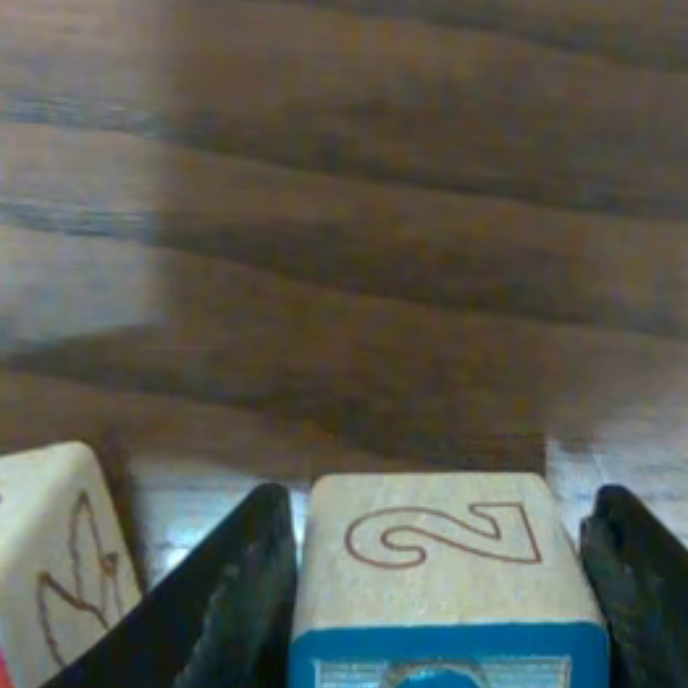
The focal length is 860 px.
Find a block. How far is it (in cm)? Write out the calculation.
Position in the image: (445, 618)
Edge pixels: (300, 589), (589, 589)
Span in the image = 589 − 300 = 289 px
Actual span ≈ 2.6 cm
Distance = focal length × actual span / span in the image = 860 × 2.6 / 289 = 7.7 cm
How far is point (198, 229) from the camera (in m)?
0.098
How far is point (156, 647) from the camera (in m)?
0.061
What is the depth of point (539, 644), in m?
0.071
